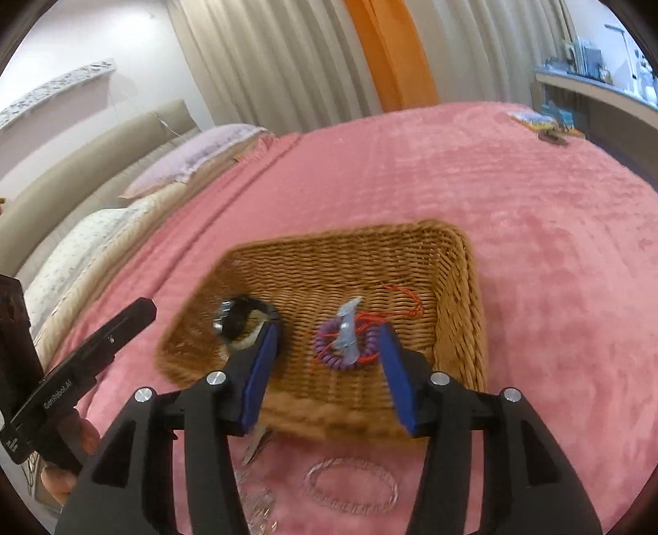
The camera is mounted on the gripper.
The point at (351,395) or the point at (383,423), farther from camera? Reply in plain English.
Answer: The point at (351,395) is deeper.
distance camera the point at (357,364)
In cm, please. Reply in plain English.
Answer: Looks like 18.7cm.
Estimate depth: the point at (171,82). In cm, please. Reply in plain English.
Answer: The camera is 134.3cm from the point at (171,82).
